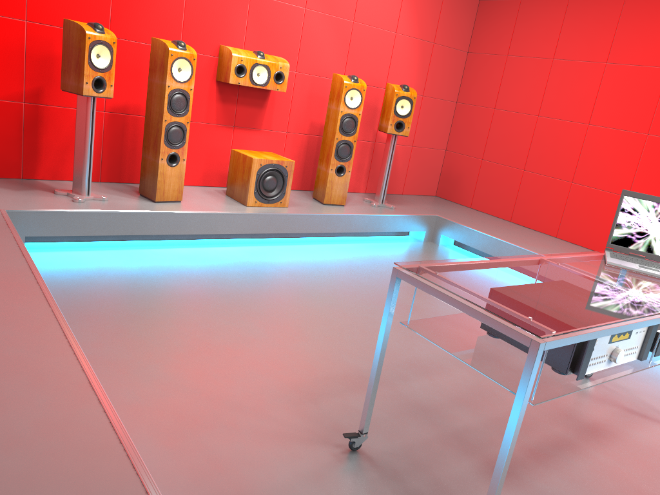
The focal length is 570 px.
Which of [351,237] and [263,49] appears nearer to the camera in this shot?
[263,49]

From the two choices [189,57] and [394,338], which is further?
[189,57]

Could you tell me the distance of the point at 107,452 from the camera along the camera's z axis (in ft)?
4.56

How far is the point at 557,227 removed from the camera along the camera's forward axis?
5.06 m

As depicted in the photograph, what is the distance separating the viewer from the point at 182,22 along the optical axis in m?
4.09

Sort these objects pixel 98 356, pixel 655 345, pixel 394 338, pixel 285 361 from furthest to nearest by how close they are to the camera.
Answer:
1. pixel 394 338
2. pixel 285 361
3. pixel 98 356
4. pixel 655 345

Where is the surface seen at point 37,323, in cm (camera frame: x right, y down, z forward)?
(-100, 26, 195)

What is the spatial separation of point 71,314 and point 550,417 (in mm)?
2171

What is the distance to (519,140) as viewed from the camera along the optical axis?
5353mm

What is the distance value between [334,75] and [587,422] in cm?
321

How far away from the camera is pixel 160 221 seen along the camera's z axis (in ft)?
11.9

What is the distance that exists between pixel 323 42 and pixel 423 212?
170cm

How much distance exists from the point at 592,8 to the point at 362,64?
1.96 metres

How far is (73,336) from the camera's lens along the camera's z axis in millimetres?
1901

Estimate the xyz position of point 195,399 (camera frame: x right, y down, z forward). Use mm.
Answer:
(-498, 563, 2119)

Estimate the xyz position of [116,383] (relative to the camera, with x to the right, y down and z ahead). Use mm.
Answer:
(-796, 508, 2128)

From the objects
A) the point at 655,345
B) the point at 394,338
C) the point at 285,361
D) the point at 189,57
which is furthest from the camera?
the point at 189,57

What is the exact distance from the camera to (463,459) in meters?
2.05

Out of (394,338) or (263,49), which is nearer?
(394,338)

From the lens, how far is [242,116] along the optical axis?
15.1ft

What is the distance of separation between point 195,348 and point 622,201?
198 cm

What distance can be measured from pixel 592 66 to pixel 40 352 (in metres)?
4.68

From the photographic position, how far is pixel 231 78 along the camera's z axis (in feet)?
13.7
